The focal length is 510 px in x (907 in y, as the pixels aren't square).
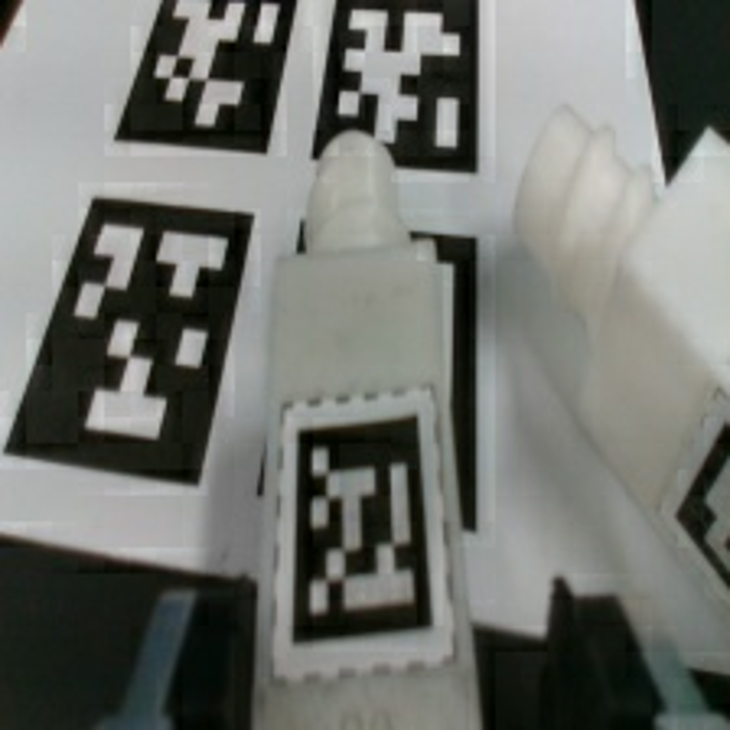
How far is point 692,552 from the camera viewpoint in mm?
100

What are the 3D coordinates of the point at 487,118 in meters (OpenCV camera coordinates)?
(0.034, -0.040, 0.151)

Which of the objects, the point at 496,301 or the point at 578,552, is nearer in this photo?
the point at 578,552

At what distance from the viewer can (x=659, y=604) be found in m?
0.10

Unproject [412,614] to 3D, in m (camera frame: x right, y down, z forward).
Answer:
(0.006, 0.020, 0.072)

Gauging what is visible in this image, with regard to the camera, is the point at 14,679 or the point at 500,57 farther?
the point at 500,57

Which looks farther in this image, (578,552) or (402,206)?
(402,206)

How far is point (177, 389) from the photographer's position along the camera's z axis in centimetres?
12.3

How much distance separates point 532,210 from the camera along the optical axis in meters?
0.11

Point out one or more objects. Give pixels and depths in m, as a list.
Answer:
- marker board [164, 311]: 0.131 m
- white leg [360, 425]: 0.083 m

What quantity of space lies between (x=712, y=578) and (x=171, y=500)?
110 millimetres

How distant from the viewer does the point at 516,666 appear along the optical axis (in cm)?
9.8

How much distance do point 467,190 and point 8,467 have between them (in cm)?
11.9

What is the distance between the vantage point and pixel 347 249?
10.2cm

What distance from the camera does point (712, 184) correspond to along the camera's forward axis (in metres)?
0.10

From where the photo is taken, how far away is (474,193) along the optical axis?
14.1 cm

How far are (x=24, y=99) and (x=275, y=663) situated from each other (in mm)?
151
